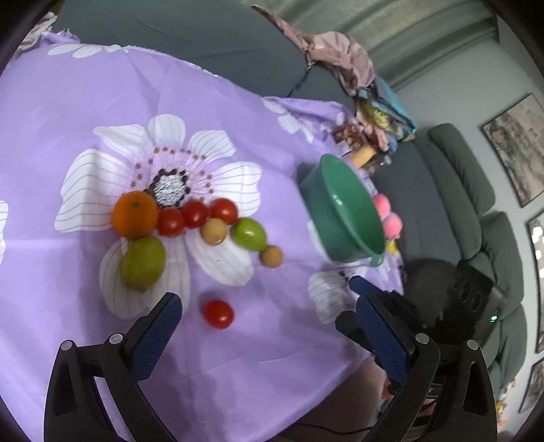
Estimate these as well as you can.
the spot at pixel (339, 174) range from camera	406 mm.
depth at the spot at pixel (283, 234)	272 mm.
depth margin the spot at pixel (207, 231) over the spot at pixel (140, 226)	53 mm.
distance camera to the spot at pixel (131, 173)	161 mm.
the spot at pixel (177, 310) or the spot at pixel (170, 181) farther away	The spot at pixel (170, 181).
